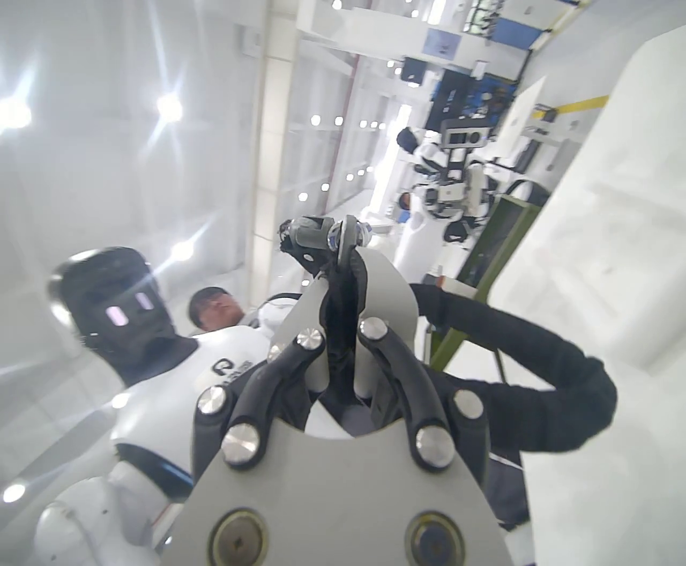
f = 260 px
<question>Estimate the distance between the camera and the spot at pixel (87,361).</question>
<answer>approximately 2.82 m</answer>
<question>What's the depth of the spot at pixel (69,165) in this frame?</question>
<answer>approximately 2.54 m</answer>
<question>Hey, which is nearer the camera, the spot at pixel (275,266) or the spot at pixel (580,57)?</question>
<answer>the spot at pixel (580,57)</answer>
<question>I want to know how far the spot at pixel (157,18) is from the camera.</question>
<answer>approximately 2.61 m</answer>
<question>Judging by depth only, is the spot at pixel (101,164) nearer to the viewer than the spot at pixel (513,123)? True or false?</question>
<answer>false</answer>
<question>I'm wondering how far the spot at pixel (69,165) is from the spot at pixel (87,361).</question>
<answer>approximately 2.22 m</answer>
